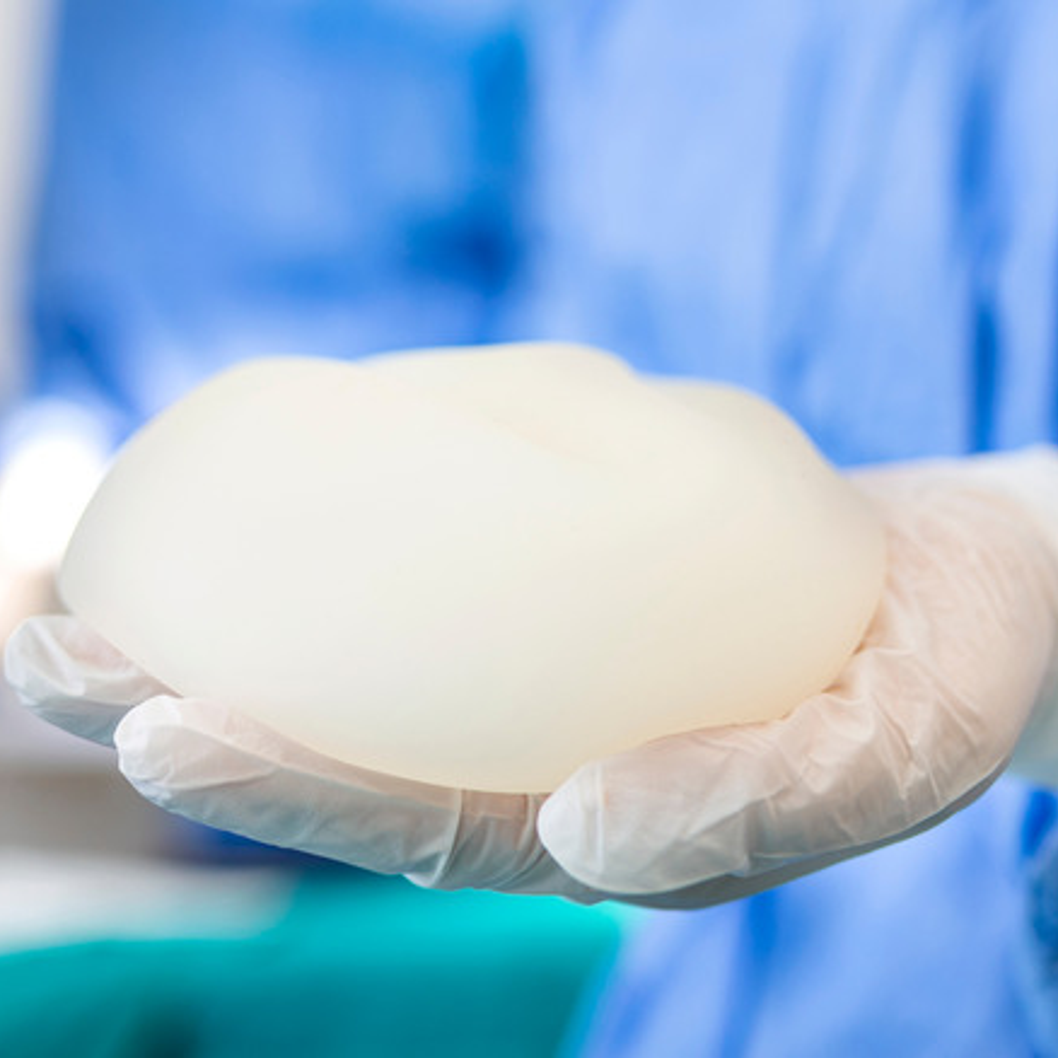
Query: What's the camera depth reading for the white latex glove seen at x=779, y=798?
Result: 353 mm
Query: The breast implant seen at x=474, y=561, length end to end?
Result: 135 mm
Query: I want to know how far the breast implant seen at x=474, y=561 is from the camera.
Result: 365 mm
